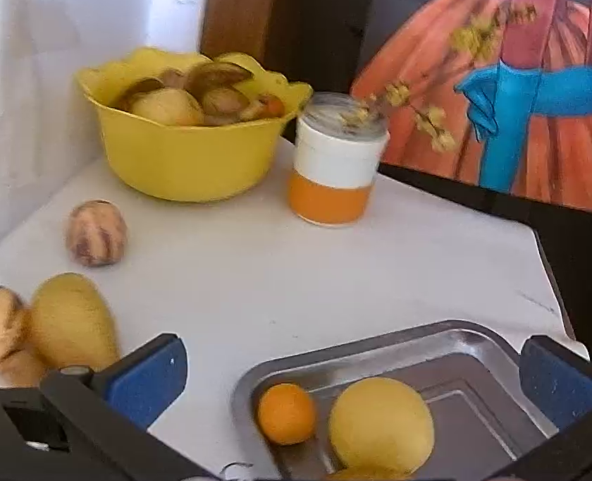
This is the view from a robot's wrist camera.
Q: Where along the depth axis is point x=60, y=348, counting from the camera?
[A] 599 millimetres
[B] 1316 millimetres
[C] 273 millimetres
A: C
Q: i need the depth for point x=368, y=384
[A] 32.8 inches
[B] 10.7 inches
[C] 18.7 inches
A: B
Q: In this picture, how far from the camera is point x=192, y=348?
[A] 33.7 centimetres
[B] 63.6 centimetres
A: A
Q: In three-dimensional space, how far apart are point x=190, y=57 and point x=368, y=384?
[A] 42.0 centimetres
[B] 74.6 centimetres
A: A
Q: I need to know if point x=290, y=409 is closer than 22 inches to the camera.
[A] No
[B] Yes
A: B
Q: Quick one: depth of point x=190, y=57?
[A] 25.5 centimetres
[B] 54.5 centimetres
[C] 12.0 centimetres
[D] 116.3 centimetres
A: B
